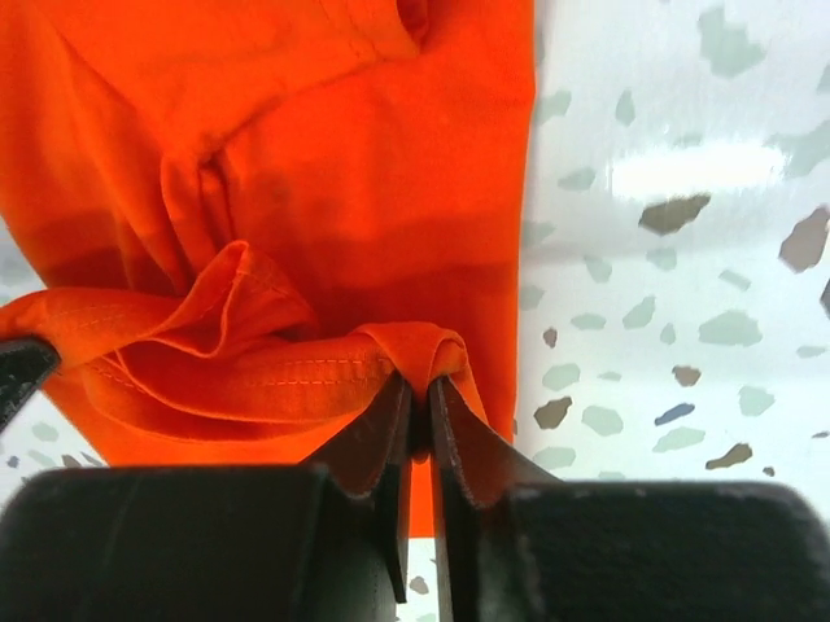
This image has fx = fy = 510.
<question>I need the approach-axis distance from the fingertips to the cloth at (261,195). Round it.</question>
<answer>6 cm</answer>
<question>left shift needed to align gripper with the cloth at (261,195)?</question>
<answer>yes</answer>
